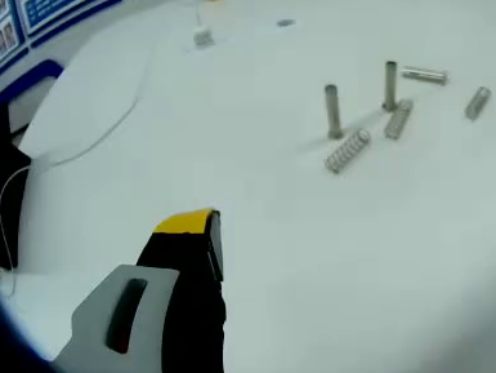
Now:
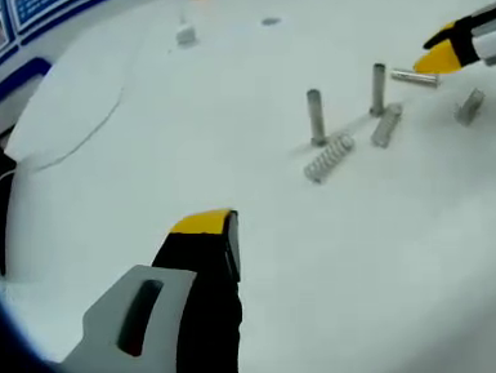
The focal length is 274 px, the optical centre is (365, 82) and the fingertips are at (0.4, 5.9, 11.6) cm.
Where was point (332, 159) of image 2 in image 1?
[349, 152]
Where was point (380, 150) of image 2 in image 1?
[394, 143]
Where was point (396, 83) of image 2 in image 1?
[406, 80]
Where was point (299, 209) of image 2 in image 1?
[317, 199]
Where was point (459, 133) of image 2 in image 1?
[467, 127]
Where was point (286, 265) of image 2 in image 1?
[304, 253]
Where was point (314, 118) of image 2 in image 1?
[331, 111]
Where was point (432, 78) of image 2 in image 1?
[440, 75]
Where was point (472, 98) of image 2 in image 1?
[478, 95]
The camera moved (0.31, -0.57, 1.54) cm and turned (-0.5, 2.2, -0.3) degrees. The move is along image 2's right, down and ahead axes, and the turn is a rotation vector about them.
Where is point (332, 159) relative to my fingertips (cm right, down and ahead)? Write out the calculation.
In image 1: (349, 152)
Lens distortion: too large to triangulate
Depth ≈ 23.6 cm
Right of the camera ≈ -3.0 cm
Down from the camera ≈ 6.8 cm
Offset = (right, down, depth) − fingertips = (-3.0, 6.8, 23.6) − (0.4, 5.9, 11.6) = (-3.4, 0.9, 12.0) cm
Between the fingers? no
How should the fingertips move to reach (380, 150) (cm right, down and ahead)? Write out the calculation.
In image 1: (394, 143)
Lens distortion: small
Corrected for the turn = (394, 143) rotated by (0.5, -2.2, 0.3) degrees = (383, 140)
Parallax in y = 140 − 150 = -10 px
Pixels from centre = 140 − 82 = 58 px
Depth = (focal length × move down − pixels from centre × move ahead) ÷ parallax = (274 × (-0.57) − 58 × 1.54) ÷ (-10) = (-156.18 − 89.32) ÷ (-10) = -245.5 ÷ (-10) = 24.6 cm
Right of the camera = (x − centre x) × depth ÷ focal length = (380 − 365) × 24.6 ÷ 274 = 1.3 cm
Down from the camera = (y − centre y) × depth ÷ focal length = (150 − 82) × 24.6 ÷ 274 = 6.1 cm
Offset = (right, down, depth) − fingertips = (1.3, 6.1, 24.6) − (0.4, 5.9, 11.6) = (0.9, 0.2, 13.0) cm
Between the fingers? no
